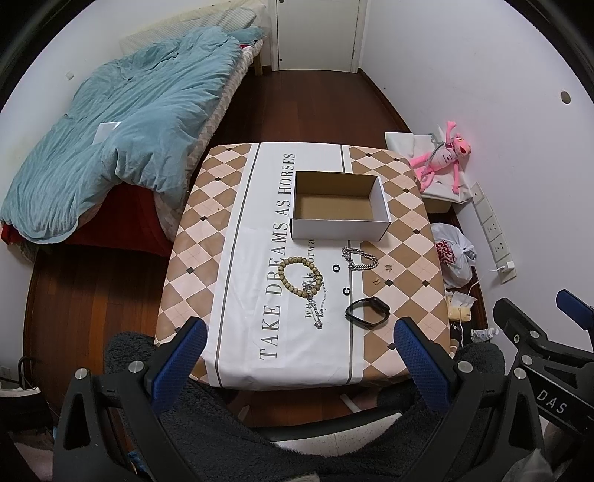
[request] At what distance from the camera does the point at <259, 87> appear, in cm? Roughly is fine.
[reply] About 167 cm.
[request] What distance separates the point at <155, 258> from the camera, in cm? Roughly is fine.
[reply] About 90 cm.
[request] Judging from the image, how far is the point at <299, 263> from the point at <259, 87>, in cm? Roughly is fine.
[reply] About 200 cm.
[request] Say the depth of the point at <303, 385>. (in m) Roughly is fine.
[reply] About 0.34 m.
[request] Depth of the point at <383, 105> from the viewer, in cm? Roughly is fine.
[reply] About 155 cm.
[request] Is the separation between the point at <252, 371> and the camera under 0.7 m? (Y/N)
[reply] Y.
